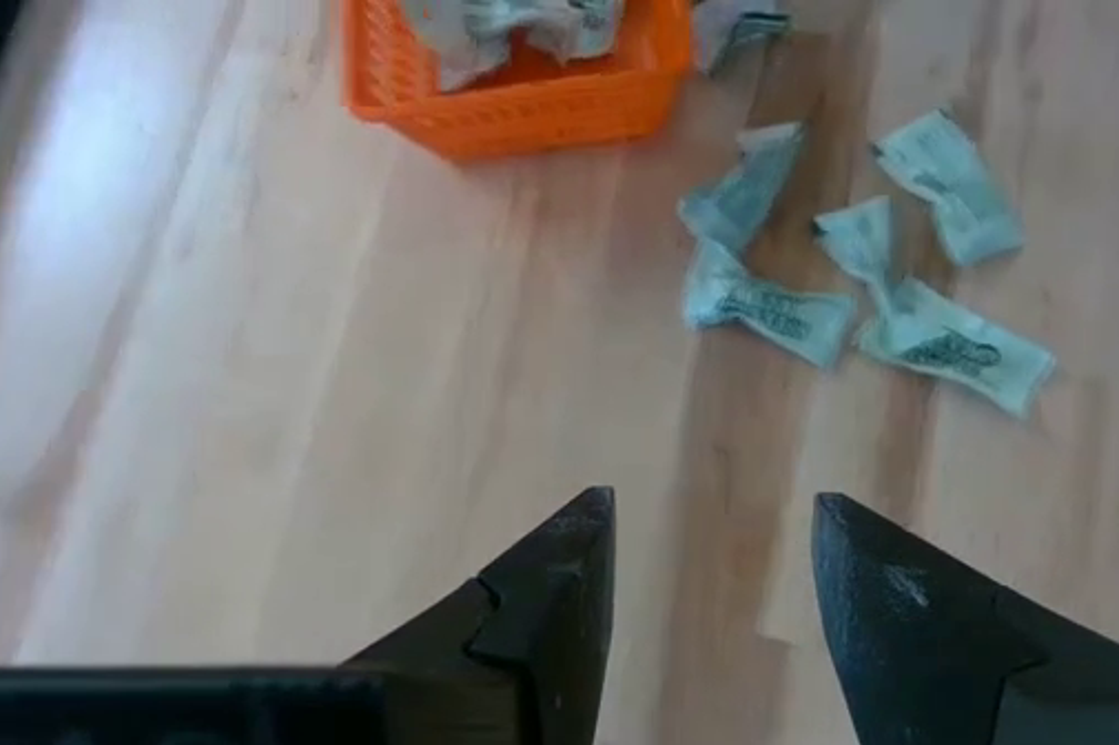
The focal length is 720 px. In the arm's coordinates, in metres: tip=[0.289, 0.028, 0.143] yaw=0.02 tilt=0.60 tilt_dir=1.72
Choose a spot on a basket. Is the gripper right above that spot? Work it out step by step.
Basket: pixel (543, 107)
Spot straight below the gripper: (727, 560)
Gap right in the image: about -0.057 m
Gap up in the image: about 0.145 m
Image right, in the arm's axes = (cos(yaw), sin(yaw)) = (cos(0.02), sin(0.02)) = (1.000, 0.020)
Image up, in the arm's axes = (-sin(yaw), cos(yaw)) = (-0.020, 1.000)
Move = gap right * image right + gap up * image up = -0.057 * (1.000, 0.020) + 0.145 * (-0.020, 1.000) = (-0.060, 0.144) m
Goal = tip + move = (0.289, 0.028) + (-0.060, 0.144) = (0.229, 0.172) m
Distance to move = sqrt((-0.060)^2 + 0.144^2) = 0.156 m
Lined up (within 0.02 m)? 0.156 >= 0.02, so no
